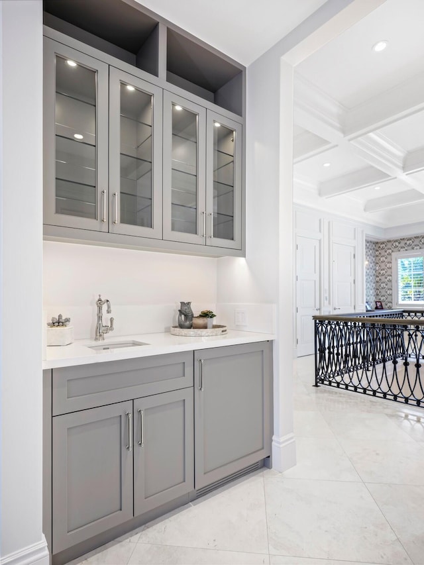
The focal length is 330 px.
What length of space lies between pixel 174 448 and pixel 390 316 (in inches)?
219

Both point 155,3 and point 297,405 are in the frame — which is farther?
point 297,405

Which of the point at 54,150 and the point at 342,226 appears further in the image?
the point at 342,226

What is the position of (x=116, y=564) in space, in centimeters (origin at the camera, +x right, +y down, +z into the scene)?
(-40, 119, 138)

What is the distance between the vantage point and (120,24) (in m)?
1.92

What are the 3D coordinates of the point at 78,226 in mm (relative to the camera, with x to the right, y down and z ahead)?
(-666, -281, 1640)

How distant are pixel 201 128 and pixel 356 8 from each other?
1.03 m

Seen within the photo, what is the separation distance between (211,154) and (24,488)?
2.03m

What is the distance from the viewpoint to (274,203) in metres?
2.17

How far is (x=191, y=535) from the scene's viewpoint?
1.55 m

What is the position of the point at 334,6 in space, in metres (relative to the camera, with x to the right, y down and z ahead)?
(0.67, -1.52, 1.81)

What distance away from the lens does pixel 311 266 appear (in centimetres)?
600

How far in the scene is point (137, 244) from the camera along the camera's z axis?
1852 mm

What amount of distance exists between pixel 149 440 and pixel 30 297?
87 centimetres

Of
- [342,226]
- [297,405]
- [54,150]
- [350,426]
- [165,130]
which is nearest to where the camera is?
[54,150]

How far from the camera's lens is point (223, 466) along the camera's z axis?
6.25 feet

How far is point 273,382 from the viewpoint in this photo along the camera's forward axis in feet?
7.16

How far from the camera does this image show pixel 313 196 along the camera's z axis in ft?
19.2

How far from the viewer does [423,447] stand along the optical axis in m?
2.48

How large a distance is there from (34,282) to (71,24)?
164 cm

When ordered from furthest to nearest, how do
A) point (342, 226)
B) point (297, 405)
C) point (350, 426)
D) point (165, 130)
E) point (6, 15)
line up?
point (342, 226)
point (297, 405)
point (350, 426)
point (165, 130)
point (6, 15)

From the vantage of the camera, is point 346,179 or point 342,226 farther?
point 342,226

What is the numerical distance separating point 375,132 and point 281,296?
310 centimetres
